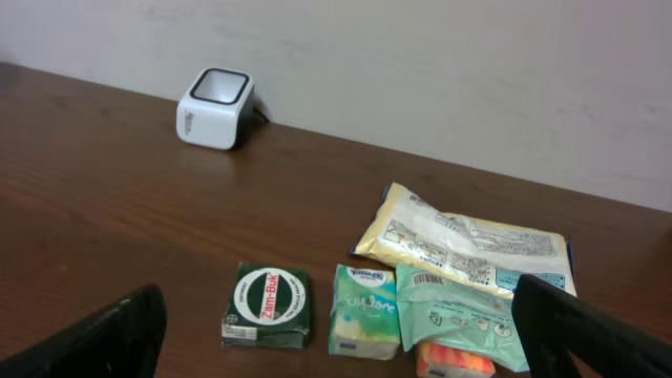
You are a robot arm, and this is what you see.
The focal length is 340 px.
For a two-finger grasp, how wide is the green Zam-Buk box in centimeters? 5.9cm
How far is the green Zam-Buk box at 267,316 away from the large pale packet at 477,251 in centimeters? 22.0cm
